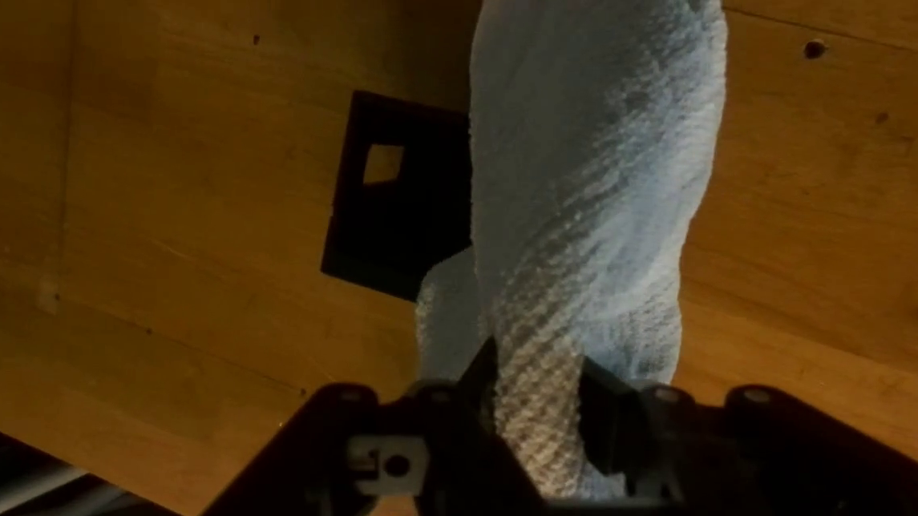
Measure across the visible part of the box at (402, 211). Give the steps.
True size ~ 12.5 cm
Edges: (387, 294), (422, 104)
Size in the image = sqrt((422 - 387)**2 + (294 - 104)**2) = 193 px
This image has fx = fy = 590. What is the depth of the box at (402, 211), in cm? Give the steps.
Distance = focal length * true size / size in the image = 590 * 12.5 / 193 = 38.2 cm
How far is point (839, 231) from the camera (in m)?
0.32
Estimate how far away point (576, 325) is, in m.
0.15
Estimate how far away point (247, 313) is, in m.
0.43
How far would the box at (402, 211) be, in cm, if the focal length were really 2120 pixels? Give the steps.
Distance = focal length * true size / size in the image = 2120 * 12.5 / 193 = 137.3 cm
